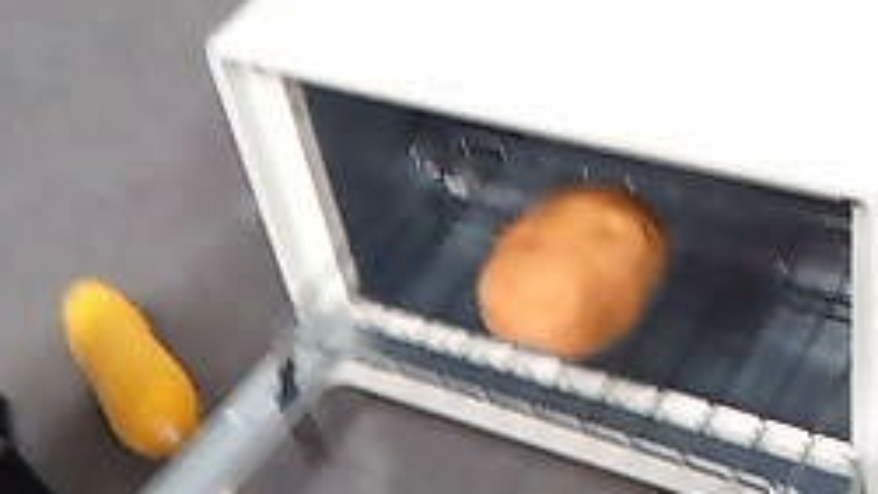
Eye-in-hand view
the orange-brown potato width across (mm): 68
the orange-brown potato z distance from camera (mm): 649
